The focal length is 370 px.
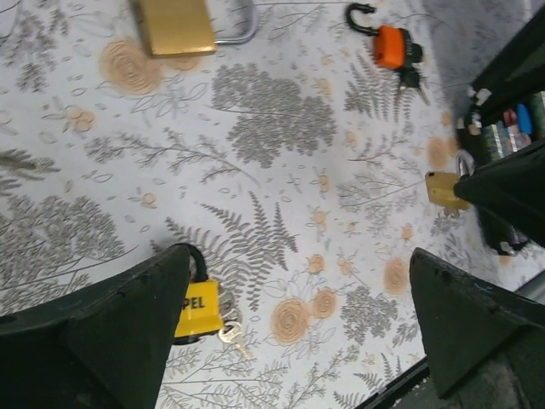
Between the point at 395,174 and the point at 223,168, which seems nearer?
the point at 223,168

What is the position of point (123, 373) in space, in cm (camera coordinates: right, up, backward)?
(-3.9, -4.5, -10.0)

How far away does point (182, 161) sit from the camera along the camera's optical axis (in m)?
0.283

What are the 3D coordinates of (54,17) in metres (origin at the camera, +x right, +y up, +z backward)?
(-0.138, 0.119, -0.244)

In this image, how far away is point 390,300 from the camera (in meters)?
0.396

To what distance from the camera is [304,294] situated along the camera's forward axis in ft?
1.098

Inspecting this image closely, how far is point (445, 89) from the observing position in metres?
0.475

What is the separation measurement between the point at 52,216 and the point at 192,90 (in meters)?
0.132

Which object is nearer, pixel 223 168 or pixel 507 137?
pixel 223 168

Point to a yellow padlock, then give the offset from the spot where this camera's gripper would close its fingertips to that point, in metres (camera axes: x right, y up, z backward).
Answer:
[197,308], offset (-0.060, -0.050, -0.104)

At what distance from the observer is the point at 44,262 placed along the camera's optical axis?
233mm

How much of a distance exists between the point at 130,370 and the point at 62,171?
0.587 feet

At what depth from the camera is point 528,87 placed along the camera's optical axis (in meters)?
0.533

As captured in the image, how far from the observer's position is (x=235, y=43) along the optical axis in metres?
0.310

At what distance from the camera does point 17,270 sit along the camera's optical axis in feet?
0.743

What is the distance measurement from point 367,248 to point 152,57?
0.265 metres

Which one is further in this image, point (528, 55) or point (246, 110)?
point (528, 55)

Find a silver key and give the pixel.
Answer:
(233,333)

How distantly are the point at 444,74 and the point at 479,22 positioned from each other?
0.485 feet
